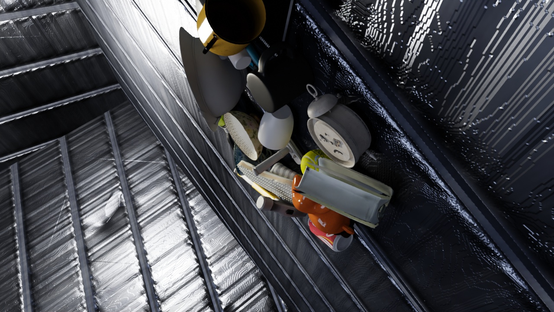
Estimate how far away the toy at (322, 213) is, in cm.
85.1
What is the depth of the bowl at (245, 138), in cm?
102.3
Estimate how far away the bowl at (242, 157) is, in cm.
113.2
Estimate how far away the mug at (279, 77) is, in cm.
66.9
